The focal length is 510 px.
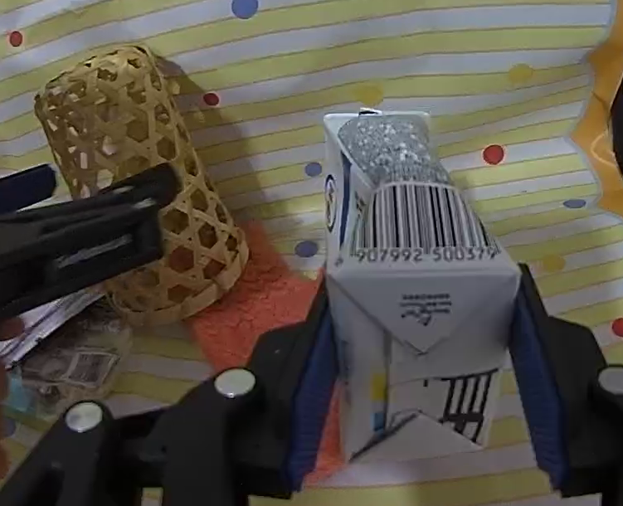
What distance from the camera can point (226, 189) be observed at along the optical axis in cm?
33.8

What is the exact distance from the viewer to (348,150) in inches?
6.31

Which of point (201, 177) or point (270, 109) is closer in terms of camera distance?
point (201, 177)

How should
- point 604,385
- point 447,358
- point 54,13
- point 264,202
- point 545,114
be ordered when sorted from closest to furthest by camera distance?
point 604,385
point 447,358
point 54,13
point 545,114
point 264,202

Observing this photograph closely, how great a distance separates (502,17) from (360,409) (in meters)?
0.22

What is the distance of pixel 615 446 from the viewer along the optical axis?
0.209ft

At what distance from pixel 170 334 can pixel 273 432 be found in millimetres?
213

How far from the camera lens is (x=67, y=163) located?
0.758 ft

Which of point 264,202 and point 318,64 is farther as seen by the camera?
point 264,202

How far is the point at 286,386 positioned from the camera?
8.7 centimetres

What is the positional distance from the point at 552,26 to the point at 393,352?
0.725 feet

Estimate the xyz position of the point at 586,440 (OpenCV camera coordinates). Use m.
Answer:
(0.040, 0.031, 0.066)

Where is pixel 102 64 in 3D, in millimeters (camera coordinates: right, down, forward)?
(-104, -84, 220)

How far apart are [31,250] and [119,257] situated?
0.04 m

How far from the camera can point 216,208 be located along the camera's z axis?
28.2 cm

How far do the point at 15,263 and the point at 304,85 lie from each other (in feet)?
0.66

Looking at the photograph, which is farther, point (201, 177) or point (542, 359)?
point (201, 177)

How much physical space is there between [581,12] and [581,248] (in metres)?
0.14

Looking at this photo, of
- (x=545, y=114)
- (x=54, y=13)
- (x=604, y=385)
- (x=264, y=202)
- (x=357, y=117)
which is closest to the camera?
(x=604, y=385)

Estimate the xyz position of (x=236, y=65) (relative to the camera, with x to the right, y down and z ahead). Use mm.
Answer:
(-46, -104, 276)

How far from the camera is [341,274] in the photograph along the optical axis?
10.9 centimetres

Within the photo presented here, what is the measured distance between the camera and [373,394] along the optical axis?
128mm

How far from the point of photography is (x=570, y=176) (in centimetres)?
30.0
